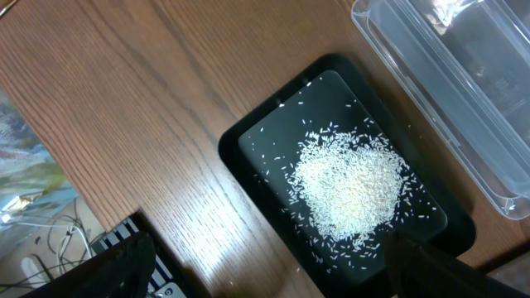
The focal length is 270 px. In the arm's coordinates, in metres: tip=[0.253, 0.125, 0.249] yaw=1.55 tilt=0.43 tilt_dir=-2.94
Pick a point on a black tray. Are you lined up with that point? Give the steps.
Black tray: pixel (258, 144)
Where the gripper would land: (285, 167)
Gap right in the image ≈ -0.035 m
Gap up in the image ≈ 0.029 m
Image right, in the arm's axes = (cos(yaw), sin(yaw)) = (cos(1.55), sin(1.55)) = (0.021, 1.000)
Image up, in the arm's axes = (-sin(yaw), cos(yaw)) = (-1.000, 0.021)
Move = gap right · image right + gap up · image up = -0.035 · (0.021, 1.000) + 0.029 · (-1.000, 0.021) = (-0.030, -0.034) m
Goal = tip + move = (0.253, 0.125) + (-0.030, -0.034) = (0.223, 0.091) m
Distance to move = √((-0.030)² + (-0.034)²) = 0.045 m
Lined up (within 0.02 m)? 0.045 ≥ 0.02, so no
